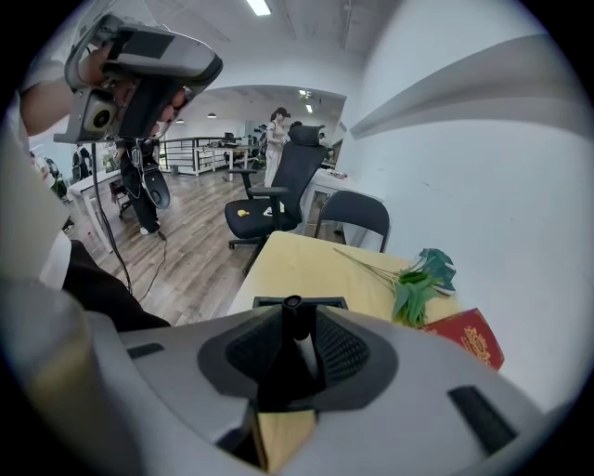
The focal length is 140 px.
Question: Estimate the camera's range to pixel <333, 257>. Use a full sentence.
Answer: From where the picture was taken, pixel <333, 257> is about 37.7 centimeters away.

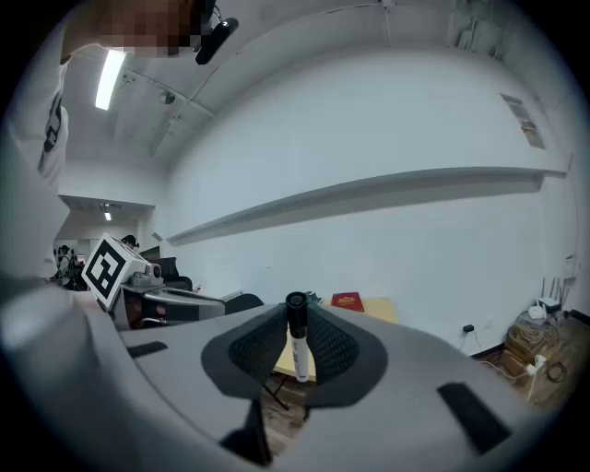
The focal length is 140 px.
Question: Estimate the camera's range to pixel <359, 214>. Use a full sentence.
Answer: From where the picture was taken, pixel <359, 214> is about 87.0 centimeters away.

